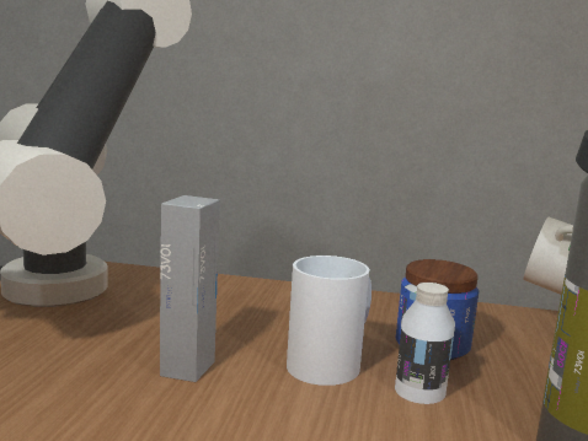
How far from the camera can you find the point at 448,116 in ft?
8.82

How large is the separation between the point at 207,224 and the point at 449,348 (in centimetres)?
25.9

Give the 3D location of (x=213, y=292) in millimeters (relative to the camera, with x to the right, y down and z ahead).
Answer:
(-79, 73, 599)

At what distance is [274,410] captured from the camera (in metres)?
0.54

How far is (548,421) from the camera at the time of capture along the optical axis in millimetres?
476

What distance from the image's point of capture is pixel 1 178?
53.4cm

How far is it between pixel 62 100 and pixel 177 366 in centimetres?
29.3

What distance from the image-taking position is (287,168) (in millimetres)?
2976

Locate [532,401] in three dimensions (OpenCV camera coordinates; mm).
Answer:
(239, 182, 569)

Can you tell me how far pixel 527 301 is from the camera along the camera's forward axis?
2.75 m

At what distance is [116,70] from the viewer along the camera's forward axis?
679 mm

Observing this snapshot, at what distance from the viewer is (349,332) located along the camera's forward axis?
1.905ft
